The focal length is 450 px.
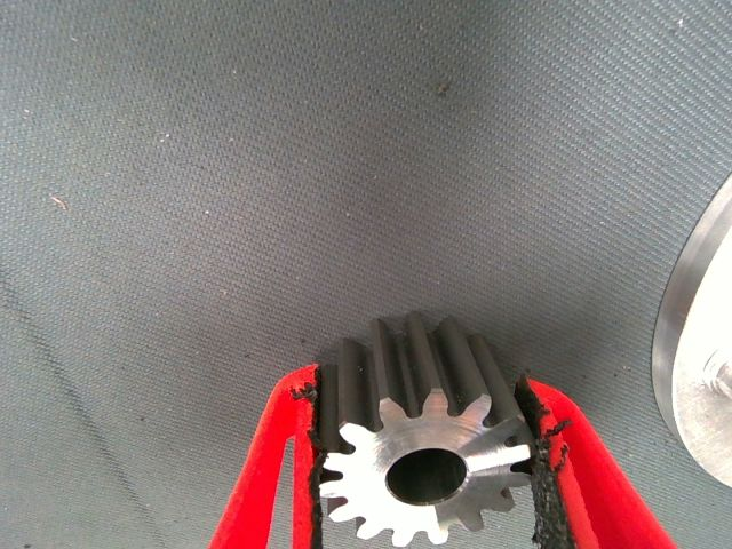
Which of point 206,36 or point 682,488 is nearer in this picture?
point 206,36

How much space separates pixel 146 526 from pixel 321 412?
80 mm

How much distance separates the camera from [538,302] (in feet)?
0.33

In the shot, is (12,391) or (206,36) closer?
(206,36)

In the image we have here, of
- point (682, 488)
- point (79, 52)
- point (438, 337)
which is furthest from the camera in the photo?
point (682, 488)

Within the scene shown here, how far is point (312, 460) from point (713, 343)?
0.09m

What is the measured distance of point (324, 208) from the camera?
85mm

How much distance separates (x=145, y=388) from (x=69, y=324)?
0.070 feet

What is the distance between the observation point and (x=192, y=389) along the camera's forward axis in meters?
0.10

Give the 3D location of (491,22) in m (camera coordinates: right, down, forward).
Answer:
(0.019, -0.043, 0.073)

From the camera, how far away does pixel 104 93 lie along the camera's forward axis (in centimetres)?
7.3

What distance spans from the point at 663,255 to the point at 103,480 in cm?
14.7

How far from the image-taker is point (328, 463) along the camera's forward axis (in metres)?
0.08

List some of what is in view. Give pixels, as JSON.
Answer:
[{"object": "smaller gear", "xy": [426, 458]}]

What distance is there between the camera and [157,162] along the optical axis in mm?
79

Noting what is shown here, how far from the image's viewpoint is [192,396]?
0.10m

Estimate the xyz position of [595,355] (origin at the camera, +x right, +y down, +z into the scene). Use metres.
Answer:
(0.054, 0.018, 0.108)

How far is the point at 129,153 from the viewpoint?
0.08m
